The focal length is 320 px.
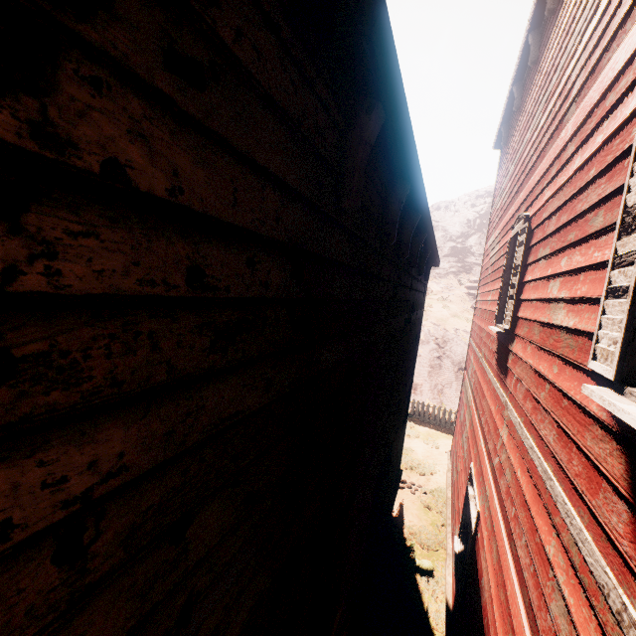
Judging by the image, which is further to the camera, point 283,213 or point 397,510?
point 397,510

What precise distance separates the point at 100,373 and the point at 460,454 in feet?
28.6

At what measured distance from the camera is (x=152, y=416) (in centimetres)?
77

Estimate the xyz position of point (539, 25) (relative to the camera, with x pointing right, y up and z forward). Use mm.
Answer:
(3868, 5119, 5562)

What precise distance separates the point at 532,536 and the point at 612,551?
45.0 inches

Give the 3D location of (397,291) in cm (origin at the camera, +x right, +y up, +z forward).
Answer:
(103, 34, 411)

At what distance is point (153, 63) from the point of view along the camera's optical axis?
64cm

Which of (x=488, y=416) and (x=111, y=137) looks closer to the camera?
(x=111, y=137)

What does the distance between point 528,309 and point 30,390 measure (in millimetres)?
4092

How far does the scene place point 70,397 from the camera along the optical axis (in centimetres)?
58

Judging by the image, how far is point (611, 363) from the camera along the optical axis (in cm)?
152

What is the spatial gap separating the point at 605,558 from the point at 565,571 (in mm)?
480

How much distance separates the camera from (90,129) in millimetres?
553

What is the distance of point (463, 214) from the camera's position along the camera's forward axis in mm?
43594

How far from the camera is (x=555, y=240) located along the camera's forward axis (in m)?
2.93

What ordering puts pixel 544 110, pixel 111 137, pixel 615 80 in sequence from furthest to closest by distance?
pixel 544 110
pixel 615 80
pixel 111 137

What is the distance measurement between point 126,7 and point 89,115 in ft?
0.73

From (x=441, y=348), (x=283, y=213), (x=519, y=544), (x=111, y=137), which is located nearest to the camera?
(x=111, y=137)

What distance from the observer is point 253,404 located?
1185 mm

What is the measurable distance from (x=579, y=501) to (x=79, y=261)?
8.13 feet

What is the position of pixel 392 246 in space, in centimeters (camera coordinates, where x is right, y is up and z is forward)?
(77, 74, 329)

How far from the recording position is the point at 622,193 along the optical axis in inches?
71.9

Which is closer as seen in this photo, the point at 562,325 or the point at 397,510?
the point at 562,325
